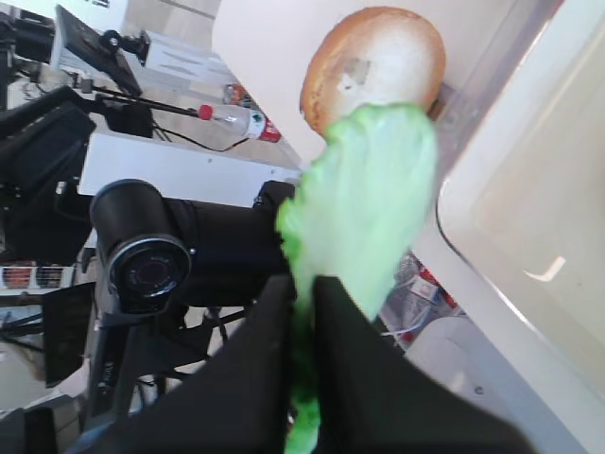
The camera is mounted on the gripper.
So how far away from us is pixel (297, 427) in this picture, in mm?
114
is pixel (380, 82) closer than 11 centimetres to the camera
no
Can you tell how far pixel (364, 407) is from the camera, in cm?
6.3
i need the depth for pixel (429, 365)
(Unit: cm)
58.1
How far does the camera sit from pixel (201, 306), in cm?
43.6
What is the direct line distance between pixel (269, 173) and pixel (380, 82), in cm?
76.3
